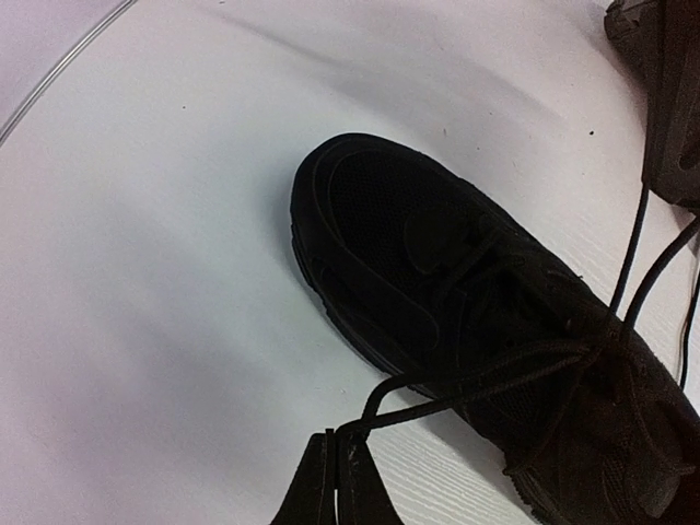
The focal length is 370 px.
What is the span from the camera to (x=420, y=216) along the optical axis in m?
0.140

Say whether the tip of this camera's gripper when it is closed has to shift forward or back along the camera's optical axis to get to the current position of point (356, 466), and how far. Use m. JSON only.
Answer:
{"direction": "back", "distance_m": 0.021}

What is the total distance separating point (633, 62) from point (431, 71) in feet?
0.689

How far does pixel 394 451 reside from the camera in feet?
0.598

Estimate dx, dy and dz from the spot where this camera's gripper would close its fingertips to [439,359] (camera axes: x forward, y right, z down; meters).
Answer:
(0.045, 0.038, -0.011)

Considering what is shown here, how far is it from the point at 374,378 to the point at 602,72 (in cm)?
31.8

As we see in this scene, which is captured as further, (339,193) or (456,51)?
(456,51)

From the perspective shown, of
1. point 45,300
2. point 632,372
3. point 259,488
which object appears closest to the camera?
point 632,372

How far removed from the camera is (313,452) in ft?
0.260

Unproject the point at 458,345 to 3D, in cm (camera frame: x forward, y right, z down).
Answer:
(13.4, 4.5, 3.4)

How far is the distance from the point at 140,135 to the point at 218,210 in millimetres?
93

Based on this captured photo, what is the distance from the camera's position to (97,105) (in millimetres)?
242

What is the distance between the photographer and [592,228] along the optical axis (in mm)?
212

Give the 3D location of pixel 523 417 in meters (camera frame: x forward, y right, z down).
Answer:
(0.134, 0.077, 0.068)

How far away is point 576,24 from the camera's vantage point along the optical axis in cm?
26.2

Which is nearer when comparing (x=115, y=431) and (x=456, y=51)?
(x=115, y=431)

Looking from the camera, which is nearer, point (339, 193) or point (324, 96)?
point (339, 193)

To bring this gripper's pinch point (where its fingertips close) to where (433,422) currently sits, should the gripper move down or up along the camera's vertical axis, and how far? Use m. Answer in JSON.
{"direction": "down", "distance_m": 0.039}

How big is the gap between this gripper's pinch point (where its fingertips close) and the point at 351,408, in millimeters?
100

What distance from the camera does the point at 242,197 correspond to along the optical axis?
219mm

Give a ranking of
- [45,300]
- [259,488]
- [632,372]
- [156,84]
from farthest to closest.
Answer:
[156,84], [45,300], [259,488], [632,372]

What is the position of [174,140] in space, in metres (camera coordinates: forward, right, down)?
(0.231, -0.114, -0.079)

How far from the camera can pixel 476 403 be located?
142 millimetres

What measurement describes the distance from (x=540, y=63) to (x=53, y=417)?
1.481 ft

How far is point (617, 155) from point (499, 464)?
0.237m

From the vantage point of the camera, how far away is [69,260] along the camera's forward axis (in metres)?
0.211

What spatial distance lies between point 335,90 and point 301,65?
0.035 m
